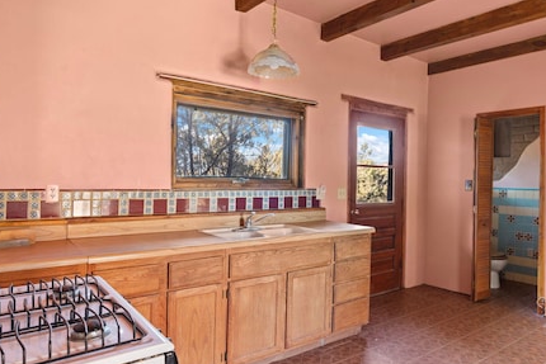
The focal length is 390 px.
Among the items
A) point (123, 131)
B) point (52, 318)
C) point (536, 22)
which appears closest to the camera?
point (52, 318)

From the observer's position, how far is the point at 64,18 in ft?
8.12

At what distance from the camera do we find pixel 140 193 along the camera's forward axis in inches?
108

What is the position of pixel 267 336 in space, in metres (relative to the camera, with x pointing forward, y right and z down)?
(2.59, -0.03, 1.03)

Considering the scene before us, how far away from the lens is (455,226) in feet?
14.1

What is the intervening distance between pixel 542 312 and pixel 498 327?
675 mm

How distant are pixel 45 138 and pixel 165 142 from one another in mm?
716

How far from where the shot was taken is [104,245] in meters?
2.25

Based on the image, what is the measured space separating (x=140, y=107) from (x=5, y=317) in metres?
1.78

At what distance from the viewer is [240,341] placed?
2479 millimetres

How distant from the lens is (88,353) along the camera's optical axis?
980 millimetres

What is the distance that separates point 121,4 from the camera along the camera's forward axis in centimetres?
266

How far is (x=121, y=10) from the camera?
8.70 ft

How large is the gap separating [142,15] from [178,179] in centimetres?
114

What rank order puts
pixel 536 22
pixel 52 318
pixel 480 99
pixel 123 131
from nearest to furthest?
pixel 52 318
pixel 123 131
pixel 536 22
pixel 480 99

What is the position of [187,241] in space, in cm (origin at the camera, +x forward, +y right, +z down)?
(240, -51, 36)

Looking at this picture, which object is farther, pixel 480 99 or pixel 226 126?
pixel 480 99

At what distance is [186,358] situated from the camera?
2272 millimetres

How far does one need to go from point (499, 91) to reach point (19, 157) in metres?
4.21

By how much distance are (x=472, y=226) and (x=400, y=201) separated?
81 centimetres

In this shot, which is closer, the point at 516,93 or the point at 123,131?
the point at 123,131

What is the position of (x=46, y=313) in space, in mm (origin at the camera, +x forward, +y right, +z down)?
(1209, -660, 389)

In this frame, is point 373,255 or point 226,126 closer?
point 226,126
